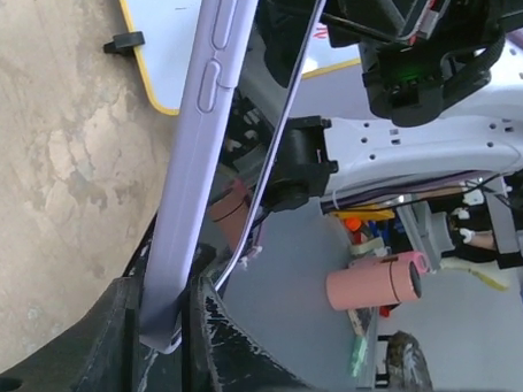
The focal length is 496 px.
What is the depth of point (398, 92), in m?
0.31
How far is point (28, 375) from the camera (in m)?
0.08
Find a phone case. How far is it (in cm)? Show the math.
Location: (214, 96)
Endpoints: (177, 128), (223, 138)
Apparent span = sqrt((223 - 177)^2 + (138 - 128)^2) = 47 px
Real span ≈ 1.2 cm
Depth = focal length * real span / apparent span = 496 * 1.2 / 47 = 12.7 cm
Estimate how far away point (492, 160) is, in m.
0.47
